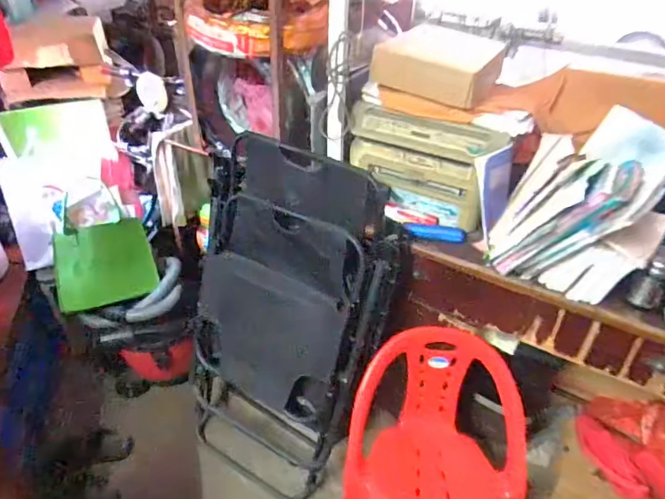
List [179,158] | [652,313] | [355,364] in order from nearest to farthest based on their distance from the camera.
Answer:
[652,313]
[355,364]
[179,158]

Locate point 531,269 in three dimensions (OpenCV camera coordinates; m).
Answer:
(0.469, 0.048, 1.097)

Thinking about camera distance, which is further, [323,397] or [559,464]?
[559,464]

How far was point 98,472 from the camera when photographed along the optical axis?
1.509 meters

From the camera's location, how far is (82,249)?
4.966 ft

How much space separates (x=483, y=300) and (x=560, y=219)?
1.244ft

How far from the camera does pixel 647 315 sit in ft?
3.514

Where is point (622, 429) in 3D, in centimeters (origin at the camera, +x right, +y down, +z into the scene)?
(98.4, 61.1, 157.7)

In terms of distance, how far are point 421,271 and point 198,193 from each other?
98.3 centimetres

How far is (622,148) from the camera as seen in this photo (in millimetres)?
1339

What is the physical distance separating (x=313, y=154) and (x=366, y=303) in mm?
444

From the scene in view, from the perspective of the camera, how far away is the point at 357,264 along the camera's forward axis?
1.217m

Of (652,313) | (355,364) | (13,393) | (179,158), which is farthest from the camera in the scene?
(179,158)

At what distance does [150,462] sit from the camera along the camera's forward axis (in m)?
1.584

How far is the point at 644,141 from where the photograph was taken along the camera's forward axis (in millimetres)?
1288

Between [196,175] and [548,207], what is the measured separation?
1.311 meters

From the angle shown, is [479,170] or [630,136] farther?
[630,136]

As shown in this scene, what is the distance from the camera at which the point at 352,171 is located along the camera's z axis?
4.005ft

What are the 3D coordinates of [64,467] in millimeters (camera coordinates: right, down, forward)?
(-855, 692, 1479)

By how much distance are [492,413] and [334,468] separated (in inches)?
21.46

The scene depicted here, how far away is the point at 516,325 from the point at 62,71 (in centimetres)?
230.4

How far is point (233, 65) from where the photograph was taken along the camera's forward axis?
1525 mm

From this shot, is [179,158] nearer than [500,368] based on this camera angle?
No
